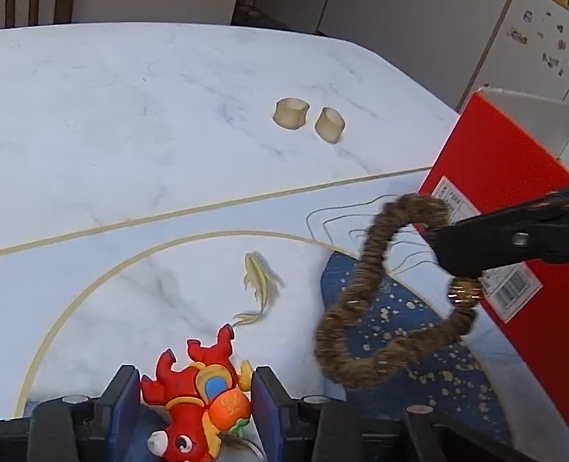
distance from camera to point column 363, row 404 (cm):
21.5
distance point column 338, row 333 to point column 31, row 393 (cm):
12.4
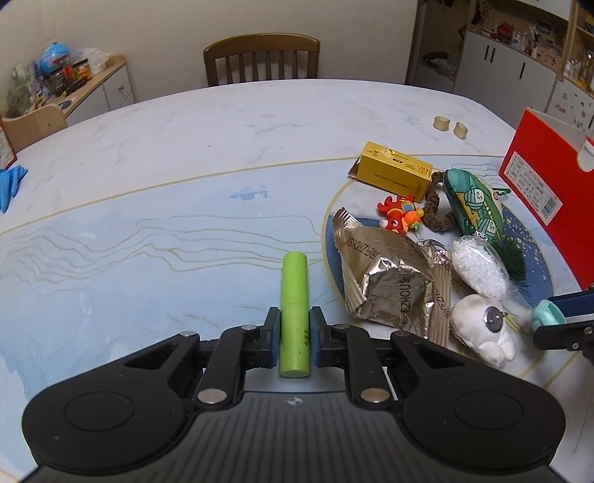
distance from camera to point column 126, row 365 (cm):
6.7
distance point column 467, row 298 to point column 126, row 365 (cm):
19.1
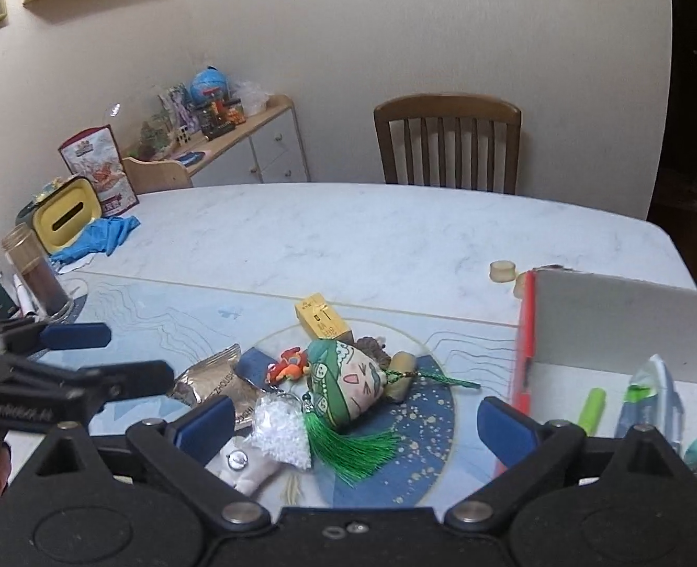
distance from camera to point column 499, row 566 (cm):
4.1
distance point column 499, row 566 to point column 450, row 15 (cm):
128.3
